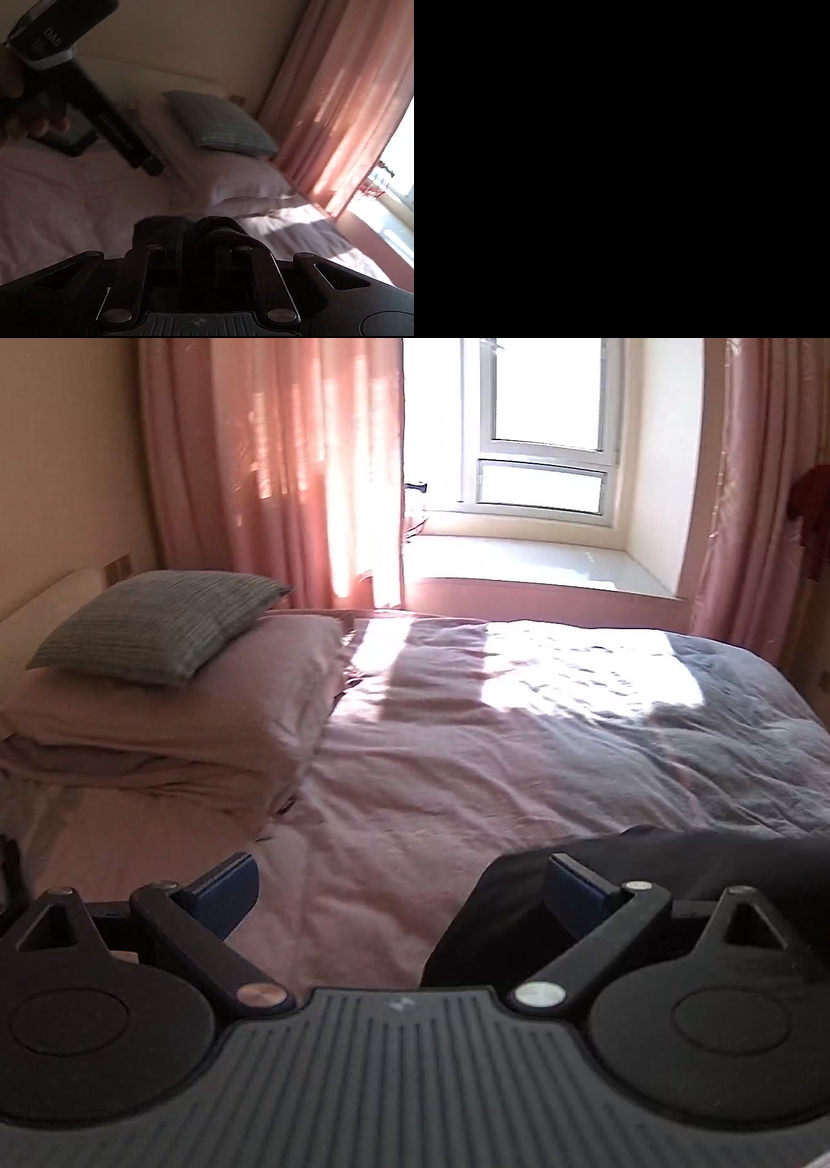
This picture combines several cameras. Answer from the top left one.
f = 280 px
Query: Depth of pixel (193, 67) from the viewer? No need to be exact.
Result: 140 cm
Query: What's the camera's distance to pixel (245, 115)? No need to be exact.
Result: 108 cm
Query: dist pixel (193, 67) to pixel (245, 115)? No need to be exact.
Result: 50 cm
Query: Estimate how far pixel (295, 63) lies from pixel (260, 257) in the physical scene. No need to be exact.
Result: 159 cm
